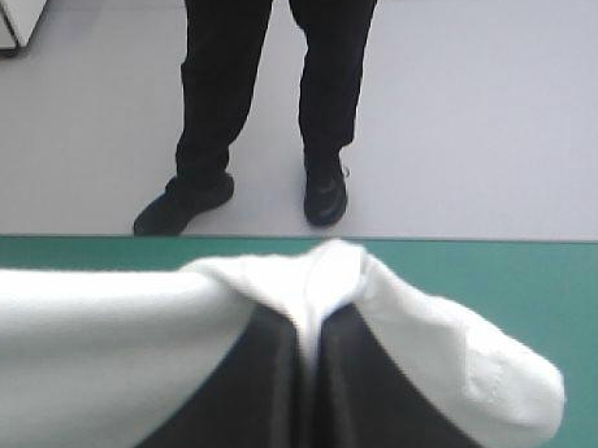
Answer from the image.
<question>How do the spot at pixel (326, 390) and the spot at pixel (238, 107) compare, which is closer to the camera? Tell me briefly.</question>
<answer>The spot at pixel (326, 390), it seems.</answer>
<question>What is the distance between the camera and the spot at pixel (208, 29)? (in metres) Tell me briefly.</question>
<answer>1.100 meters from the camera.</answer>
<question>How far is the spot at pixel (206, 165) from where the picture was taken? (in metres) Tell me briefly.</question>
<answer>Looks like 1.451 meters.</answer>
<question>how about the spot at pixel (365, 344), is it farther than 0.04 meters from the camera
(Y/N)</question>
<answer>Y</answer>
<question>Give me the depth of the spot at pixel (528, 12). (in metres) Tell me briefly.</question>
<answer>I'd say 1.998 meters.</answer>
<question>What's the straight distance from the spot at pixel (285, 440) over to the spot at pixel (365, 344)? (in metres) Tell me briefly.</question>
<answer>Roughly 0.025 meters.</answer>
